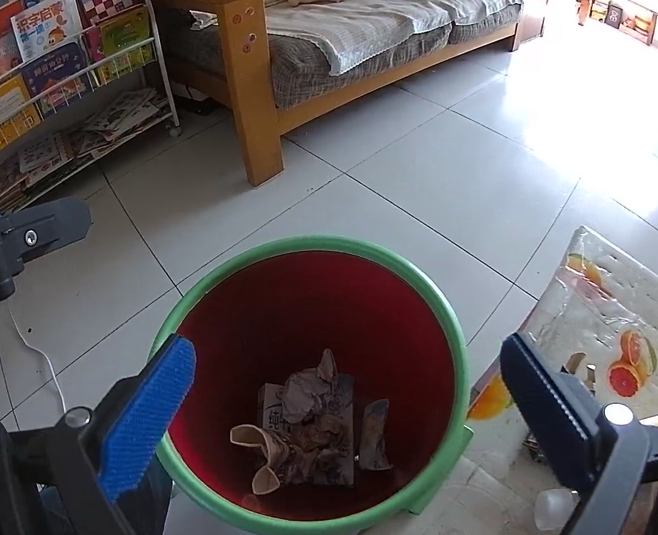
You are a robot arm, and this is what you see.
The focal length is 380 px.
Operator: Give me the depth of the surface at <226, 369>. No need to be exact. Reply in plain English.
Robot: The surface at <226, 369> sits 0.37 metres from the camera.
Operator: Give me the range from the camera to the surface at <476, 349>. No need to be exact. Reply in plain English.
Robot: The estimated depth of the surface at <476, 349> from the camera is 0.75 metres.
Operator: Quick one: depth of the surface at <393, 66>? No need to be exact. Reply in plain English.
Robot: In camera coordinates, the surface at <393, 66> has a depth of 1.11 metres.
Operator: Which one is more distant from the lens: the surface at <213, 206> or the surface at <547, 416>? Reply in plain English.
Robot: Comparing the surface at <213, 206> with the surface at <547, 416>, the object at greater depth is the surface at <213, 206>.
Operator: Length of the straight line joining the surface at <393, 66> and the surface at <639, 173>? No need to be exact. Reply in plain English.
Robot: The surface at <393, 66> and the surface at <639, 173> are 1.10 metres apart.
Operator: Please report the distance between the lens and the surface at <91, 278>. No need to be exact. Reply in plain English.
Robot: The camera sees the surface at <91, 278> at a depth of 0.89 metres.
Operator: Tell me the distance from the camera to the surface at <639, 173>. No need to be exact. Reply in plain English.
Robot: In this image, the depth of the surface at <639, 173> is roughly 1.10 metres.
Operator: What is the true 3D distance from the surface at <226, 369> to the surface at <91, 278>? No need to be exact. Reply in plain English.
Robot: The surface at <91, 278> lies at a distance from the surface at <226, 369> of about 0.76 metres.
